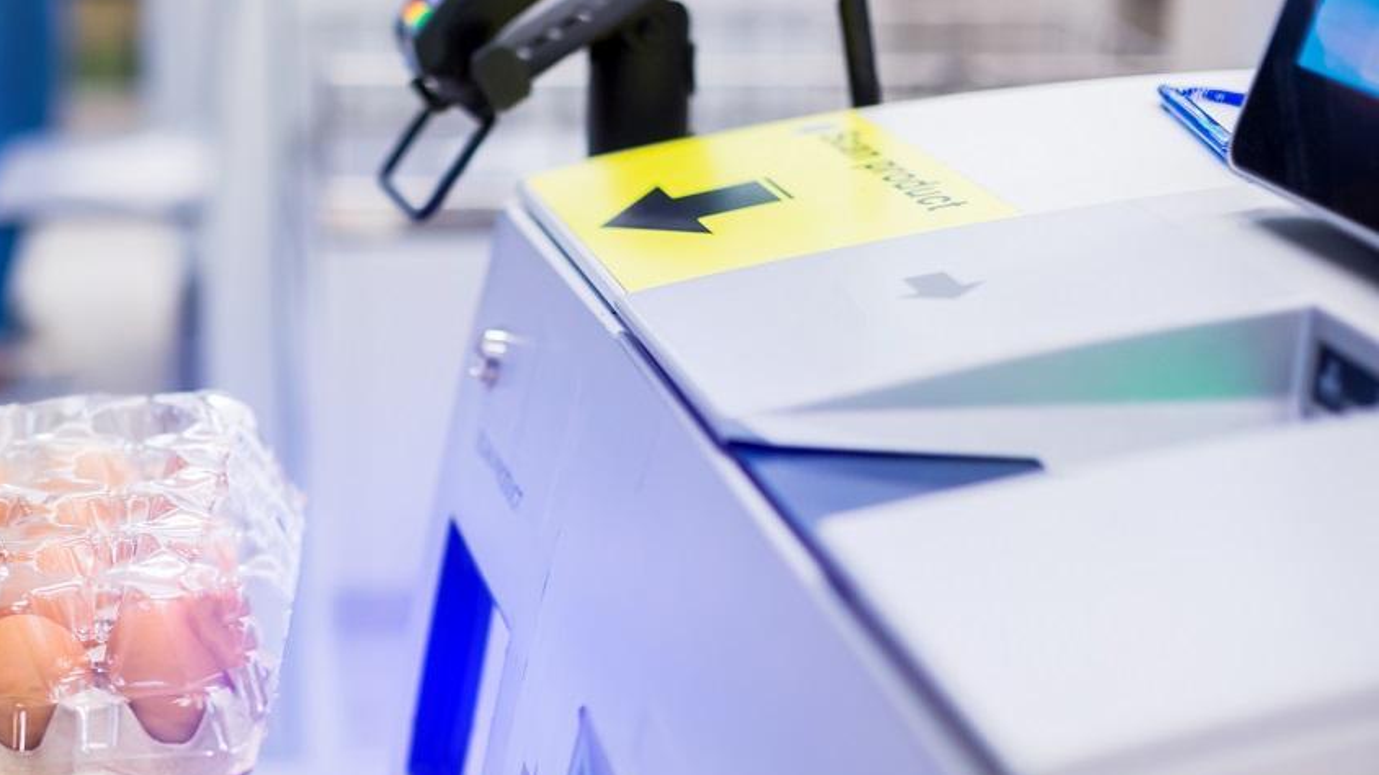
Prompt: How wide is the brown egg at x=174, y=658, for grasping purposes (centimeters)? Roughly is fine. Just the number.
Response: 5

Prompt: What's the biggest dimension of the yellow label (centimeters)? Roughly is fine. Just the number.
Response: 19

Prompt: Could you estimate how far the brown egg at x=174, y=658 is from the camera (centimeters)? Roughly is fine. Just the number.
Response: 112

